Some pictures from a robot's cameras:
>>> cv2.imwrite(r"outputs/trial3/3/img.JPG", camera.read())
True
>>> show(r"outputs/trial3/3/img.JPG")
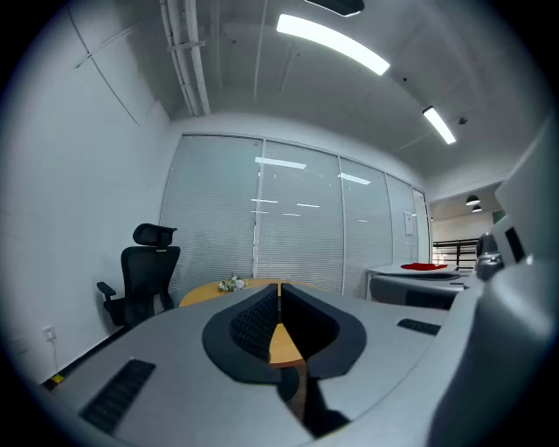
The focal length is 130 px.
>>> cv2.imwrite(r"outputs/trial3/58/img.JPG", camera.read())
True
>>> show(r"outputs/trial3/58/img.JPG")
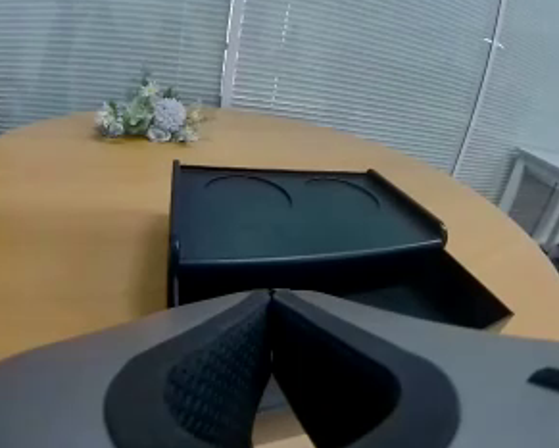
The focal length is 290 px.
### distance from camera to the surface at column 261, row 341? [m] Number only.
0.1

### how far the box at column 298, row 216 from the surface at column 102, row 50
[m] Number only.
0.9

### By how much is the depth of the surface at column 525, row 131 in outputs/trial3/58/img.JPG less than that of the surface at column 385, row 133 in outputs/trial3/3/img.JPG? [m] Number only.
0.9

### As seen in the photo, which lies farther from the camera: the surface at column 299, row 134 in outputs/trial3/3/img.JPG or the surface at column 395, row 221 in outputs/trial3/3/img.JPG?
surface at column 395, row 221 in outputs/trial3/3/img.JPG

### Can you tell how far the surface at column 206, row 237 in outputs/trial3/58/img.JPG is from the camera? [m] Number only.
0.2

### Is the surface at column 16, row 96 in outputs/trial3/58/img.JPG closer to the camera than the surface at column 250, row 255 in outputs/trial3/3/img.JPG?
Yes

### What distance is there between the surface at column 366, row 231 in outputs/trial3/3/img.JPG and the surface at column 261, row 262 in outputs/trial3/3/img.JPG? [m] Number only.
1.5

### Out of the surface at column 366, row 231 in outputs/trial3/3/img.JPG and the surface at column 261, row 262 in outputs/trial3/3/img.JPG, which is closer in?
surface at column 261, row 262 in outputs/trial3/3/img.JPG

